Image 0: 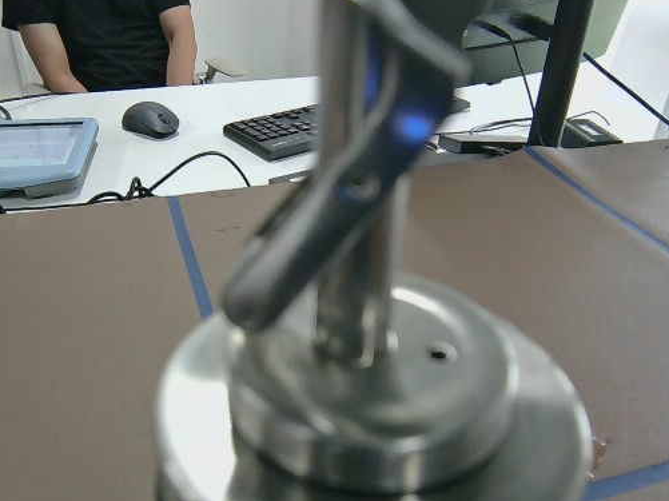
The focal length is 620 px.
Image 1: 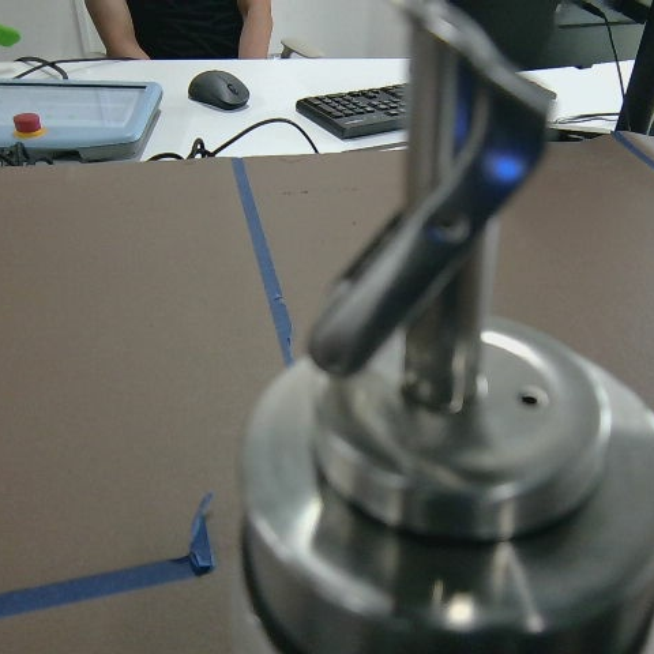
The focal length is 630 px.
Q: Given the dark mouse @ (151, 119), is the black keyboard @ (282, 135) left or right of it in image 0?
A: Right
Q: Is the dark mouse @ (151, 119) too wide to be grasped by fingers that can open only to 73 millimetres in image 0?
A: Yep
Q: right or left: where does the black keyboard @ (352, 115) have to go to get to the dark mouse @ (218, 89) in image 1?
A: Left
